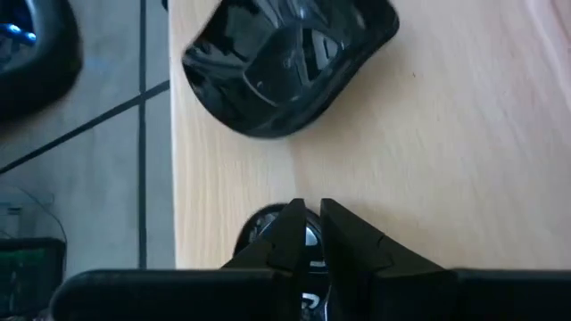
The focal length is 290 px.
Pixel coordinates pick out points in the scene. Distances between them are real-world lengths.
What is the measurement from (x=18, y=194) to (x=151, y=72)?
2.01 m

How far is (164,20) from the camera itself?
206.6cm

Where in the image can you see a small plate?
(268, 226)

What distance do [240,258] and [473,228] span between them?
0.287 feet

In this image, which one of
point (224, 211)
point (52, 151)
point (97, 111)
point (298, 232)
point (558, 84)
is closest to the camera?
point (298, 232)

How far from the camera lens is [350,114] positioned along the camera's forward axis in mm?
136

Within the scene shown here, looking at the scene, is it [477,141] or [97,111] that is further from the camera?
[97,111]

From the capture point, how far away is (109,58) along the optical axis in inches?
93.63

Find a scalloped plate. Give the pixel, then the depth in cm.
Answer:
(286, 61), 13.2 cm

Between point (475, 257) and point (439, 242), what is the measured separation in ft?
0.04

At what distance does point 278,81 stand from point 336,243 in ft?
0.26

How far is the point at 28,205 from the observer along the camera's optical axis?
2627mm

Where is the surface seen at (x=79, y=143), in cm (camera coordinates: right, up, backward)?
(-173.1, 16.8, -238.4)

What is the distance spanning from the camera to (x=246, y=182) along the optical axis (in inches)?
6.31

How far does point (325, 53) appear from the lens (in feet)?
0.39

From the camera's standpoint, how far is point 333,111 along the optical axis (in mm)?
141

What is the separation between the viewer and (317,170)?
0.14 m

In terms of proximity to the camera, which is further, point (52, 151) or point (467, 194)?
point (52, 151)

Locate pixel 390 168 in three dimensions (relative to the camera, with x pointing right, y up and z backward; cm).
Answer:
(4.4, -0.2, -12.2)
